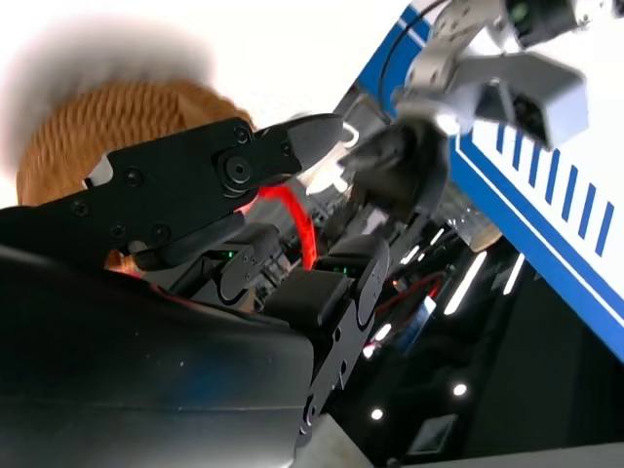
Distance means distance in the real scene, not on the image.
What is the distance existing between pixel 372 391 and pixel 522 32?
12.354 feet

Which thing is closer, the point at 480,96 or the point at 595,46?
the point at 480,96

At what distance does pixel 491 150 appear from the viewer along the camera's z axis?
1.089 meters

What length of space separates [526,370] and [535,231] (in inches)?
82.76

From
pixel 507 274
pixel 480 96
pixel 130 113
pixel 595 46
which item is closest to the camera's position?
pixel 130 113

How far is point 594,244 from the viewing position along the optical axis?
40.15 inches

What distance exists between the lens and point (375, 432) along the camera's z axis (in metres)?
3.199

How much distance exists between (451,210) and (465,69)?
51.52 inches

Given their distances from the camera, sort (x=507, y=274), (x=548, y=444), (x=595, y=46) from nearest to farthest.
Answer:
(x=595, y=46) → (x=548, y=444) → (x=507, y=274)

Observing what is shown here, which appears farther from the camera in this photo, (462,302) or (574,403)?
(462,302)

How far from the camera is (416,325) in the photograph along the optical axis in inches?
161.83

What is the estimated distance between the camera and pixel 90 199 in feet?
0.226

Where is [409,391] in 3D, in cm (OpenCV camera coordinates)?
(83.6, 135.8, 336.2)

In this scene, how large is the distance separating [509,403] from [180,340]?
3.084 meters

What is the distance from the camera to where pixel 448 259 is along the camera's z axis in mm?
4812

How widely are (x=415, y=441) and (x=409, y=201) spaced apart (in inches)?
120.15

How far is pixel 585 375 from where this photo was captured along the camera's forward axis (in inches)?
95.69

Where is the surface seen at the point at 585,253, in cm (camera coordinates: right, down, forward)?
(74.1, 4.4, 104.2)

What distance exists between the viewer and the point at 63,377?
0.050m

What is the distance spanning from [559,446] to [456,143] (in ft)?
6.719

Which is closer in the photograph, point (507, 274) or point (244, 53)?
point (244, 53)

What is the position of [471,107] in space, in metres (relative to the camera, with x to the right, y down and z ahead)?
(0.132, -0.109, 0.322)

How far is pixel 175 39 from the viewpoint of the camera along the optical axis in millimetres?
279
